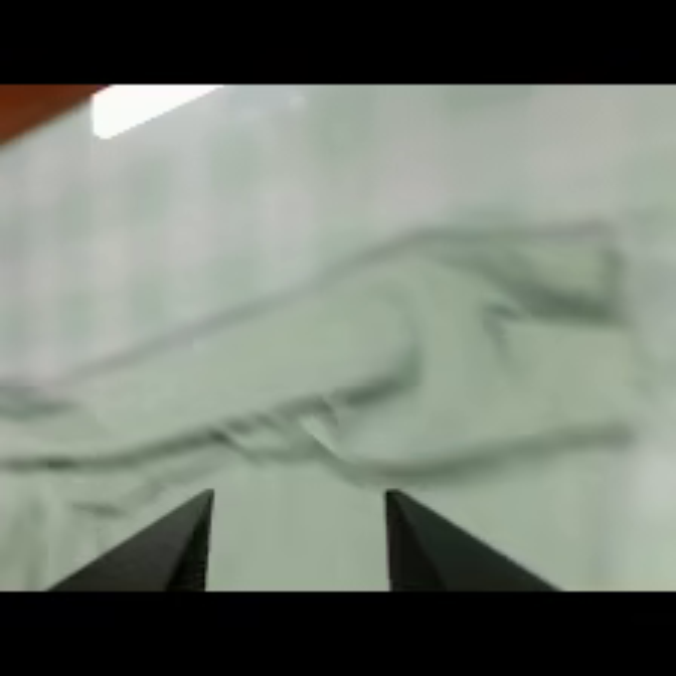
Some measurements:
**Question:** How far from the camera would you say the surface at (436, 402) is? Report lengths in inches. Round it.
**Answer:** About 14 inches.

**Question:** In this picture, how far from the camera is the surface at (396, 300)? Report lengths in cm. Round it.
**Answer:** About 35 centimeters.

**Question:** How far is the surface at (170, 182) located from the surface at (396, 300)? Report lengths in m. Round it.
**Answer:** About 0.18 meters.

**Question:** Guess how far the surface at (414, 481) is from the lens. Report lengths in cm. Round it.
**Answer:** About 35 centimeters.

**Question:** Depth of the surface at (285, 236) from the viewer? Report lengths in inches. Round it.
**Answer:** About 15 inches.

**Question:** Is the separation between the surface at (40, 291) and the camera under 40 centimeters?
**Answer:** No.

